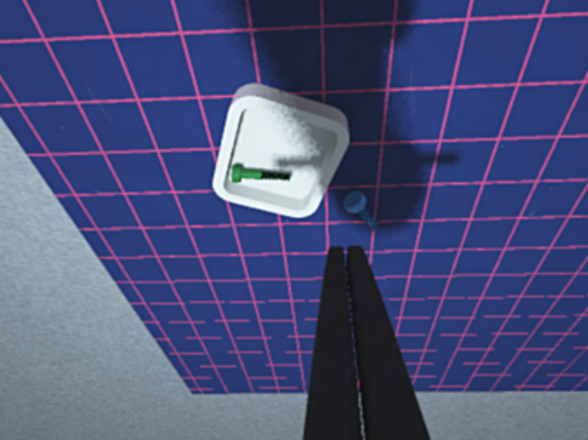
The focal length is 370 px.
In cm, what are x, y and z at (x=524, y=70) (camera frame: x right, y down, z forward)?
(15.5, -10.0, 24.0)

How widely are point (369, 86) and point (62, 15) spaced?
0.20 m

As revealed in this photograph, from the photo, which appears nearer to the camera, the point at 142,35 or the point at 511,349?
the point at 142,35

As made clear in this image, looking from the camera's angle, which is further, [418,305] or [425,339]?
[425,339]

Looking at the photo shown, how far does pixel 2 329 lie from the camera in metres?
1.86

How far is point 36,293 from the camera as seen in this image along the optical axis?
5.327 feet

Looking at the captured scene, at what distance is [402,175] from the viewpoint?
0.31m

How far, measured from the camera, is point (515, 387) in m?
0.62

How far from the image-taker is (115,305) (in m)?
1.67

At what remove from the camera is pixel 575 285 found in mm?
412

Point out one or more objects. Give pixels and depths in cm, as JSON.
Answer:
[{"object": "bolt", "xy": [256, 175], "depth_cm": 29.8}, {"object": "tray", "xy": [281, 149], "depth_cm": 29.2}]

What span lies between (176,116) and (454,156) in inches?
8.57

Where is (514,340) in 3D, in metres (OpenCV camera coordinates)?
(0.300, 0.164, 0.508)

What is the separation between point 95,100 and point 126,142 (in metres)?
0.04

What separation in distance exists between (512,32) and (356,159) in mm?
134

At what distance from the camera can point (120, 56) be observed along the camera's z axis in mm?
247

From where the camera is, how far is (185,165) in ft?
1.02

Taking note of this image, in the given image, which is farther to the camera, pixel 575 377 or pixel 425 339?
pixel 575 377
